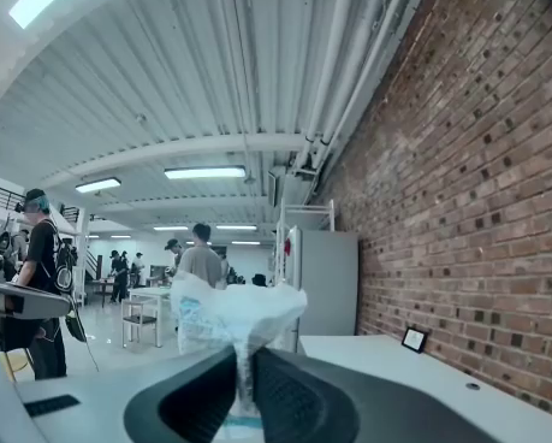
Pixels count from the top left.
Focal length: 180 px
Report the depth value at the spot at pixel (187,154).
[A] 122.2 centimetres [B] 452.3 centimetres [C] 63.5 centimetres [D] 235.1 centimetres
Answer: D
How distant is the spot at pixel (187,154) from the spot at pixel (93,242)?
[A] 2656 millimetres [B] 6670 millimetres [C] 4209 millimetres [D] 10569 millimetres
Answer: C
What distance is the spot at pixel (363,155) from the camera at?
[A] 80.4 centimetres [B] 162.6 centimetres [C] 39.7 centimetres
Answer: B
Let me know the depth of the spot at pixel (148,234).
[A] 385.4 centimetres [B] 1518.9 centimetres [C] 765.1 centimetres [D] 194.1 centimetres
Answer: A
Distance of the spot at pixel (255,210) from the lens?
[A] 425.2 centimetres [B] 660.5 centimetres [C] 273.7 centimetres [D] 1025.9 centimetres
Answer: A
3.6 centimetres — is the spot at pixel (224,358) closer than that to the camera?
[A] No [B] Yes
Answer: A
